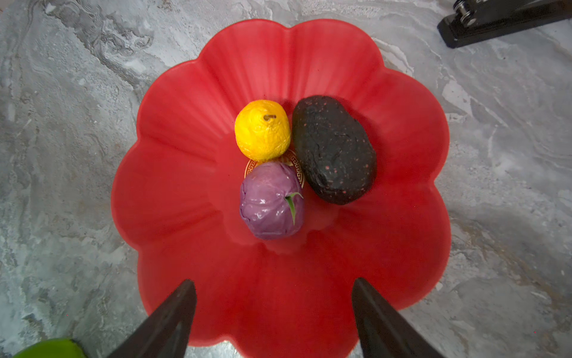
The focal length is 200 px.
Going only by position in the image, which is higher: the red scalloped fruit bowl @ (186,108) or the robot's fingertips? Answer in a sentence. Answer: The red scalloped fruit bowl @ (186,108) is higher in the image.
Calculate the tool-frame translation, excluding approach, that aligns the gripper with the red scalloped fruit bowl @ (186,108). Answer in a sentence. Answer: The gripper should go 0.082 m to the left and 0.054 m up.
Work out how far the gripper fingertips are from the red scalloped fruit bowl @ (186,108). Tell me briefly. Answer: 0.174 m, roughly.
